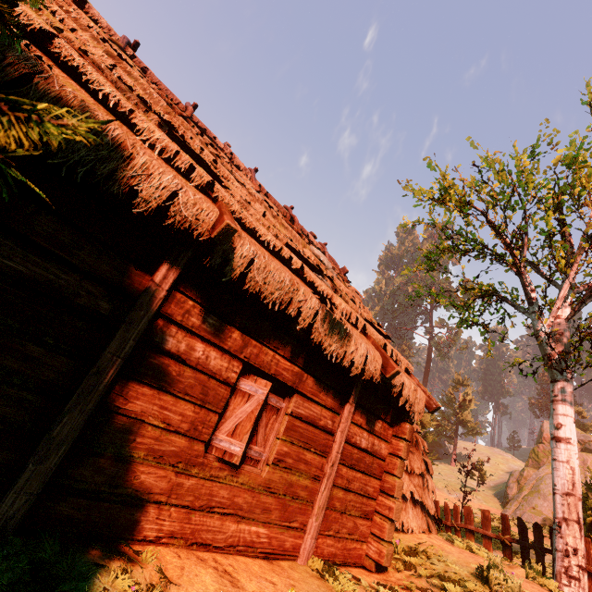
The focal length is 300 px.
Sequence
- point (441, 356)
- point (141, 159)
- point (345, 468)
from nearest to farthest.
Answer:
point (141, 159) < point (345, 468) < point (441, 356)

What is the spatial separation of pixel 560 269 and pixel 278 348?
9683mm

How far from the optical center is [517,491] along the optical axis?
107 feet

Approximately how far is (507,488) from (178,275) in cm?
4514

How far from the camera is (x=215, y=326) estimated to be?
389 centimetres

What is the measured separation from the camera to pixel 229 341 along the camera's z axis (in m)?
4.02

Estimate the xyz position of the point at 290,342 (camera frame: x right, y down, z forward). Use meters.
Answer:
(-0.08, 0.75, 4.77)

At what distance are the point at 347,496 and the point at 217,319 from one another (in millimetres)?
4177

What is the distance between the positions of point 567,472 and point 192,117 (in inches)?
554

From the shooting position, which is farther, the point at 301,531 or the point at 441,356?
the point at 441,356

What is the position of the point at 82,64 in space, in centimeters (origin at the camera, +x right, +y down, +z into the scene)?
(-228, -248, 316)

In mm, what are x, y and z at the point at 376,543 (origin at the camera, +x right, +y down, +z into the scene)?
(1535, 4692, 5613)

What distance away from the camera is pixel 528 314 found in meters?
11.0

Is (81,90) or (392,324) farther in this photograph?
(392,324)

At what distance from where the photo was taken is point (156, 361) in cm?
341

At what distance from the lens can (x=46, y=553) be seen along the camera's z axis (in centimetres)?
246

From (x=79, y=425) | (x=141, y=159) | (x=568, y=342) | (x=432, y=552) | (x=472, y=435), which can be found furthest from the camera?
(x=472, y=435)

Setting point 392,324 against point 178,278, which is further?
point 392,324

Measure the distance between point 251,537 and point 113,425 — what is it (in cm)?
255

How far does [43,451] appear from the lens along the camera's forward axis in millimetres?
2645

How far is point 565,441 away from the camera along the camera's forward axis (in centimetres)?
867

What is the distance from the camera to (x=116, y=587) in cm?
244

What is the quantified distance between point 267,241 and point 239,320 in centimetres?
144
